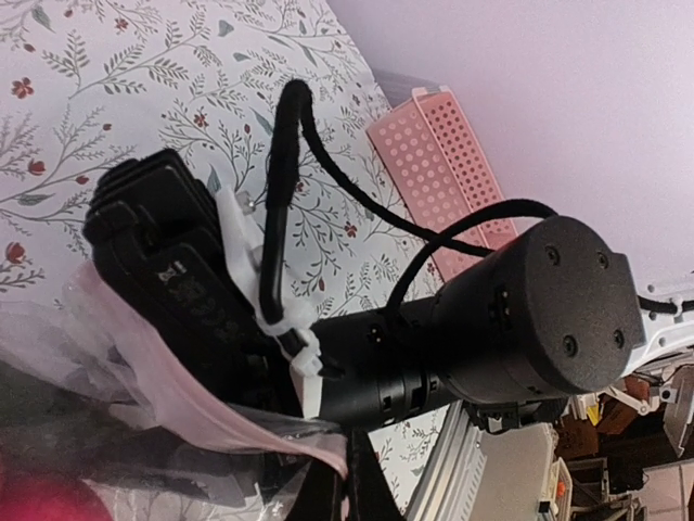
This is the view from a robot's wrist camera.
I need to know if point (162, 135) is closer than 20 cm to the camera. Nope.
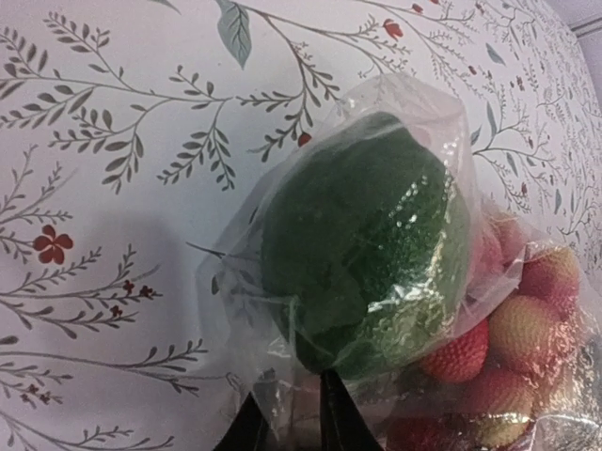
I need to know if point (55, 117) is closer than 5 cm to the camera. Nope.
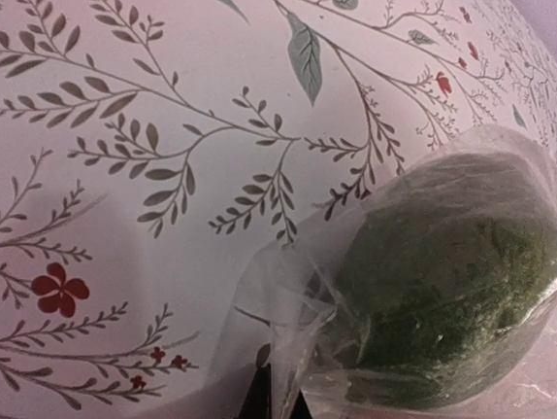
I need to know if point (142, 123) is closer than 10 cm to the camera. Yep.
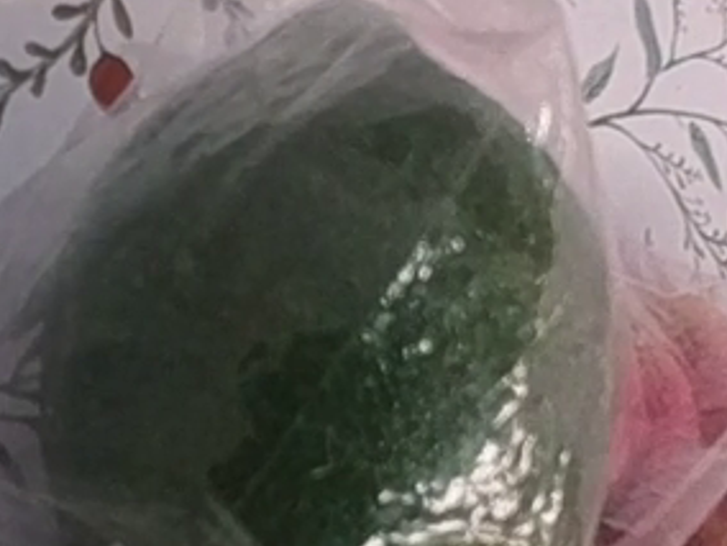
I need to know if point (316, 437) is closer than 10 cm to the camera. Yep.
